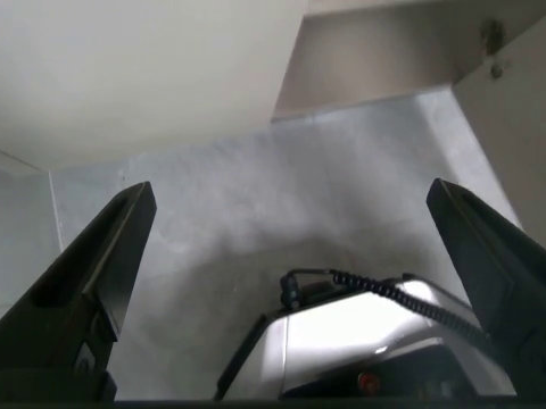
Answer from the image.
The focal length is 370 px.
Let me know the depth of the point at [427, 358].
(A) 11.1 cm
(B) 51.9 cm
(C) 24.0 cm
(D) 112.3 cm

(B)

Which of the point at [107, 105] or the point at [408, 386] is the shorter distance from the camera?
(A) the point at [107, 105]
(B) the point at [408, 386]

(A)

Depth-wise, the point at [246, 85] or the point at [431, 164]: which comes first?
(A) the point at [246, 85]
(B) the point at [431, 164]

(A)

How distant is the point at [431, 164] from the point at [107, 105]?
(A) 41.8 cm
(B) 26.3 cm
(C) 66.6 cm

(C)

Can you measure the point at [246, 85] to the point at [355, 18]?
(A) 32.1 cm
(B) 4.7 cm
(C) 16.8 cm
(D) 8.9 cm

(A)

The point at [408, 386] is how far from the point at [427, 358]?
(A) 9.3 cm
(B) 2.4 cm
(C) 4.7 cm
(D) 18.3 cm

(C)

